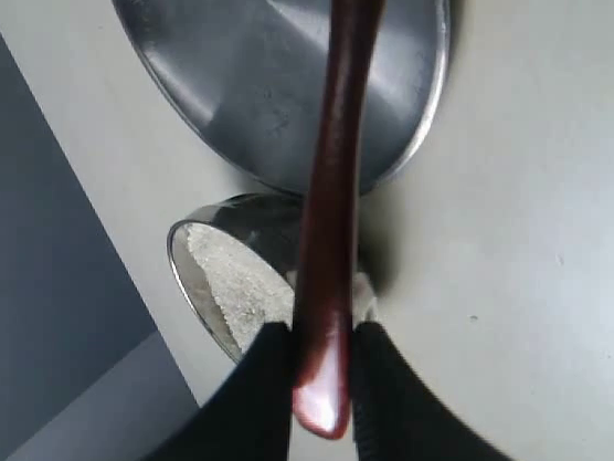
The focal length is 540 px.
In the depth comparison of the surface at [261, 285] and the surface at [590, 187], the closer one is the surface at [590, 187].
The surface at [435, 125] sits 0.23 meters from the camera.
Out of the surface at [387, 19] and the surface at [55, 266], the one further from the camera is the surface at [55, 266].
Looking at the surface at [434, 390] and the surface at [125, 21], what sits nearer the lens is the surface at [125, 21].
